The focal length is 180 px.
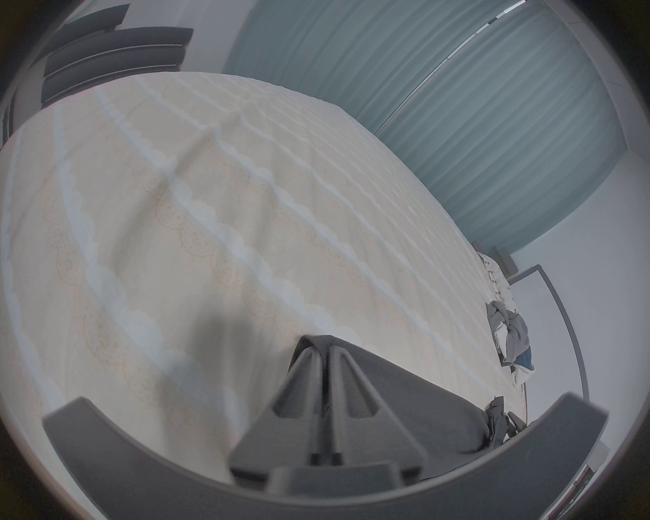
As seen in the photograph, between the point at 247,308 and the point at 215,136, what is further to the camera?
the point at 215,136

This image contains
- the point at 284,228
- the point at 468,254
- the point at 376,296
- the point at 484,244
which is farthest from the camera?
the point at 484,244

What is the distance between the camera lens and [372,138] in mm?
771

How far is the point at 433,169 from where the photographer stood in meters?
1.124

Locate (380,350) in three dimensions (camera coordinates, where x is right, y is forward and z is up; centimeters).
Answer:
(4.7, 13.5, -7.7)

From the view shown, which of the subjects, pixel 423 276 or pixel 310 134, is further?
pixel 310 134

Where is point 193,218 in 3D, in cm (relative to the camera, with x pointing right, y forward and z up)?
(-8.9, 10.0, 2.8)

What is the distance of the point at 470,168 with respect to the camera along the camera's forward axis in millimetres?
1003

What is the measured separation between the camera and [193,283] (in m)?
0.083

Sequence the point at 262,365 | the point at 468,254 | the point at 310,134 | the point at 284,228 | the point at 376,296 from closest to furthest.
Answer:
the point at 262,365 < the point at 284,228 < the point at 376,296 < the point at 310,134 < the point at 468,254

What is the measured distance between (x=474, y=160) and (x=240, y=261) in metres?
1.635

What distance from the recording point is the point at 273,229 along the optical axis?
135 mm

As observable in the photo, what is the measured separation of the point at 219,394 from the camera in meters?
0.065

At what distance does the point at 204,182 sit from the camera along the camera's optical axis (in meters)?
0.117

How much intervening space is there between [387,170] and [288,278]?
0.524m

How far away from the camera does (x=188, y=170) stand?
110 mm

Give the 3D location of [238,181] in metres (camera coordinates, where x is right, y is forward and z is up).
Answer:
(-0.076, 0.138, 0.069)

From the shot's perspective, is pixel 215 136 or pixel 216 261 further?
pixel 215 136

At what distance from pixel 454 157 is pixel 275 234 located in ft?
5.026

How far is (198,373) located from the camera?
6.4 cm

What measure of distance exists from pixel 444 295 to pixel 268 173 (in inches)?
12.95

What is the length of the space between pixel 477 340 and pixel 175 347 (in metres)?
0.489

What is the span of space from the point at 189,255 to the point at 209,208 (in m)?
0.042
